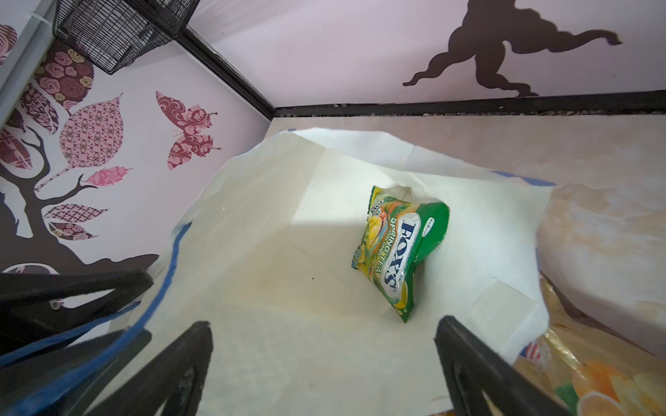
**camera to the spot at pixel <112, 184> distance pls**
53.1 centimetres

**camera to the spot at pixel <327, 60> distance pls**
46.7 centimetres

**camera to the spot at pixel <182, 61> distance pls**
57.7 centimetres

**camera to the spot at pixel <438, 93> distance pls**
41.5 centimetres

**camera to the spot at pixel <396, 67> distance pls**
41.3 centimetres

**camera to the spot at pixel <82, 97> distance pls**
46.8 centimetres

